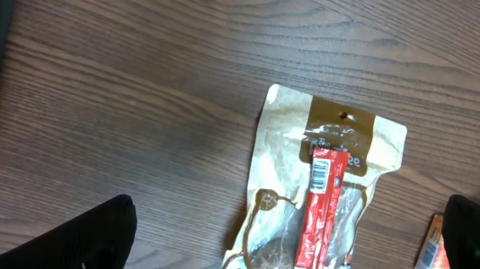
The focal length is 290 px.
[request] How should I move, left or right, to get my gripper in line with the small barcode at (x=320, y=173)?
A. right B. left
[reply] A
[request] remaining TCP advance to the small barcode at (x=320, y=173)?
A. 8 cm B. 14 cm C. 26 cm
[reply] B
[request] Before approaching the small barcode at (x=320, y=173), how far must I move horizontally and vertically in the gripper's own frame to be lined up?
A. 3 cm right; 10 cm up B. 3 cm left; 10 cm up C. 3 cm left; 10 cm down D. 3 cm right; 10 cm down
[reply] D
